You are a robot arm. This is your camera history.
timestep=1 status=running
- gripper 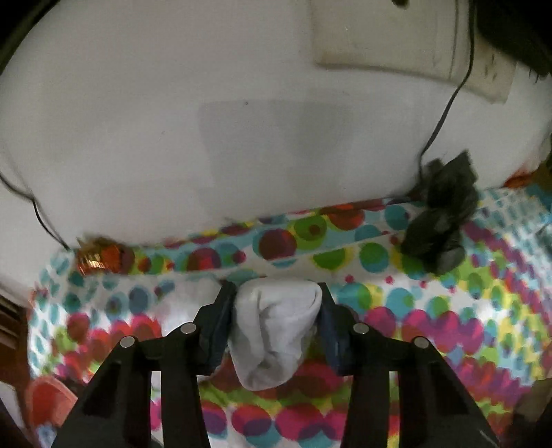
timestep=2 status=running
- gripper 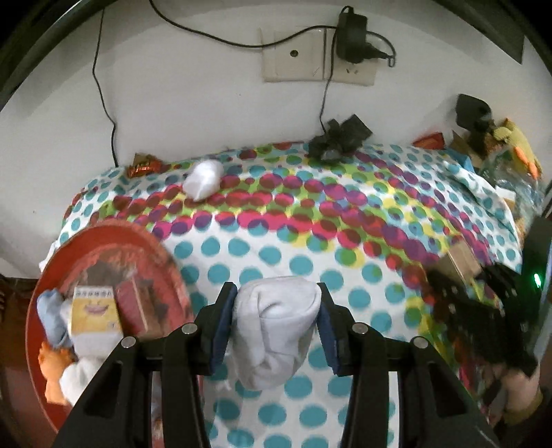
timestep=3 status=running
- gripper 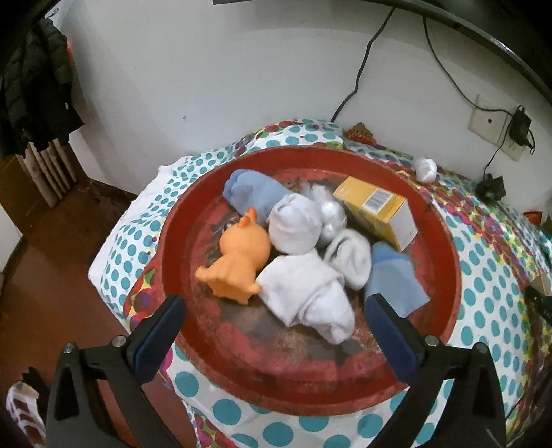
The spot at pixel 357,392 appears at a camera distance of 11.7 centimetres.
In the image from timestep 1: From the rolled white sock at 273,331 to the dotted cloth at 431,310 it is 11.7 centimetres.
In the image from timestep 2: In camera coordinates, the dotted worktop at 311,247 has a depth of 22.8 centimetres.
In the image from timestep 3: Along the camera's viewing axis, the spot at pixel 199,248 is 23.1 centimetres out.
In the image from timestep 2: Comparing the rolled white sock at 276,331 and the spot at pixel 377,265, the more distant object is the spot at pixel 377,265.
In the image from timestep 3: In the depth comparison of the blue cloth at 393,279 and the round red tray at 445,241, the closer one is the blue cloth.
